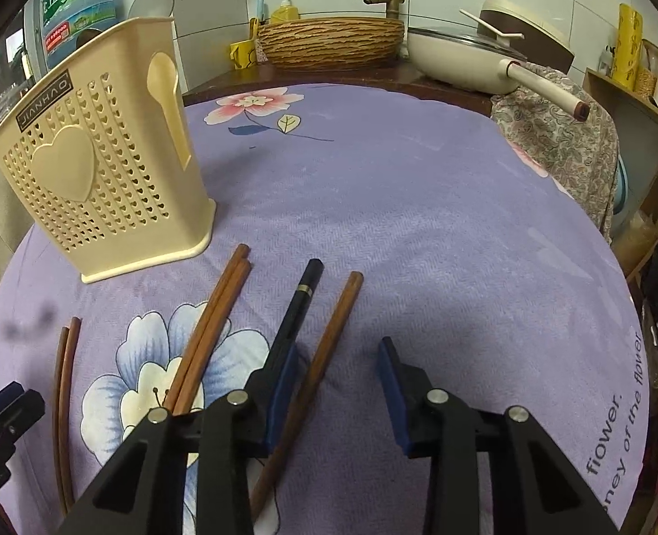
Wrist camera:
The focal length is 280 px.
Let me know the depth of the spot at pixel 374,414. 10 centimeters
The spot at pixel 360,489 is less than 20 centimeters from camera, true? yes
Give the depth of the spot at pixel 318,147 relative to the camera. 25 centimeters
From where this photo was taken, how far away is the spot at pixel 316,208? 19 centimeters
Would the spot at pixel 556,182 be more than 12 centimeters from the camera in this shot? yes
